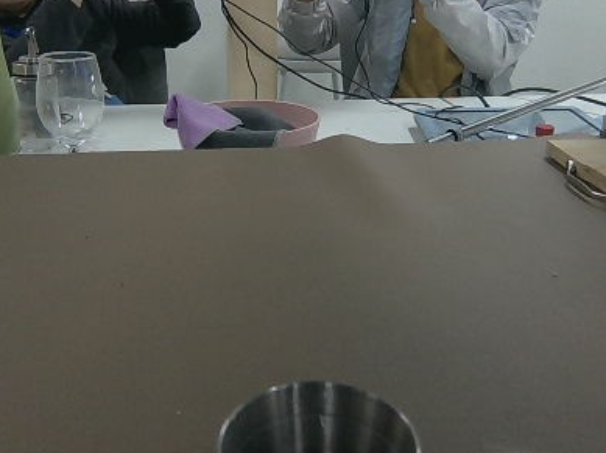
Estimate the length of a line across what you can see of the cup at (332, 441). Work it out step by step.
True span ≈ 4.7 cm
Edges: (218, 441), (418, 441)
Span in the image = 418 - 218 = 200 px
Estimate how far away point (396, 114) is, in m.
1.397
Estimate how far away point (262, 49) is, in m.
1.366
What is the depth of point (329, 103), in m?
1.478
